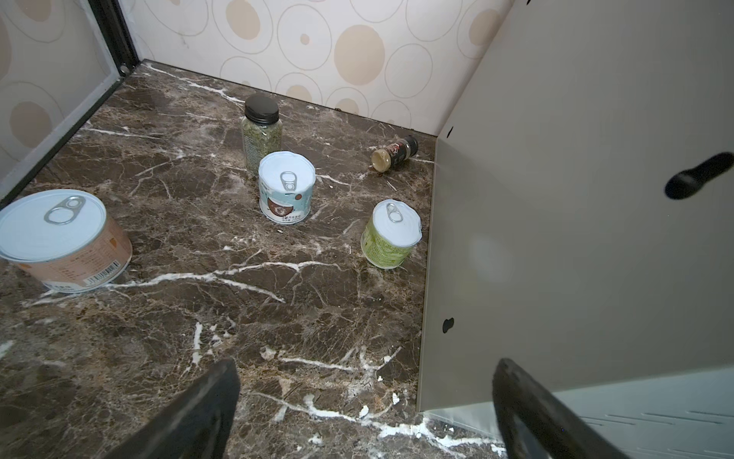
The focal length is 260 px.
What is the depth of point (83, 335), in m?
0.244
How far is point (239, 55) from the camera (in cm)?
51.7
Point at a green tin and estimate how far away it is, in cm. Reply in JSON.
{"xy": [391, 234], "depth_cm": 34.4}
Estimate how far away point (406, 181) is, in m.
0.509
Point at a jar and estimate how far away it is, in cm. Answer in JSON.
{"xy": [261, 127], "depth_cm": 34.3}
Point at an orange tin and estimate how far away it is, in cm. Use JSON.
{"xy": [64, 242], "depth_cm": 22.8}
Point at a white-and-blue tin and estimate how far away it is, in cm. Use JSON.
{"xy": [287, 191], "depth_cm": 32.9}
